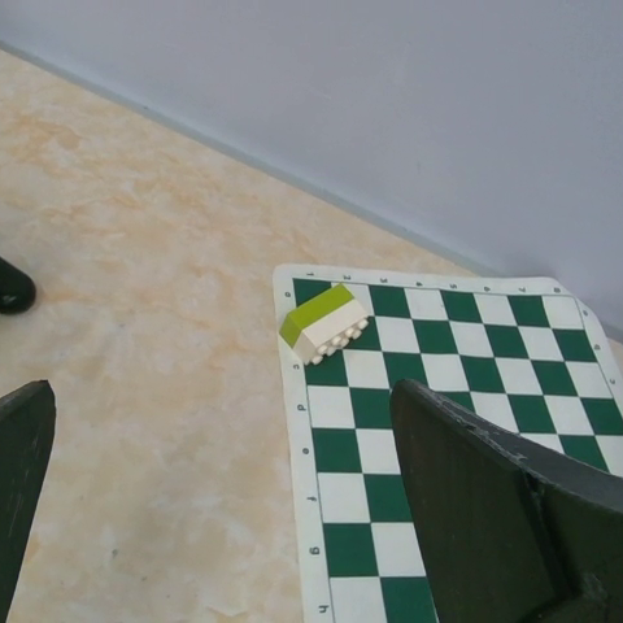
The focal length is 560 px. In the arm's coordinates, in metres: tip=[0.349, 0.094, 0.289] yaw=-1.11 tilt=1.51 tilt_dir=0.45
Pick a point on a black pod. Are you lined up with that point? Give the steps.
Black pod: pixel (1, 286)
Spot straight below the gripper: (153, 592)
Error right in the picture ~ -0.141 m
Error up in the picture ~ 0.214 m
Picture right, in the arm's axes = (cos(yaw), sin(yaw)) = (cos(-1.11), sin(-1.11)) = (0.445, -0.896)
Picture up, in the arm's axes = (-sin(yaw), cos(yaw)) = (0.896, 0.445)
Move = error right * picture right + error up * picture up = -0.141 * (0.445, -0.896) + 0.214 * (0.896, 0.445) = (0.129, 0.222) m
New position = tip + move = (0.349, 0.094) + (0.129, 0.222) = (0.478, 0.316) m
Length of the move = sqrt(0.129**2 + 0.222**2) = 0.257 m
Lined up (within 0.02 m)? 0.257 >= 0.02, so no
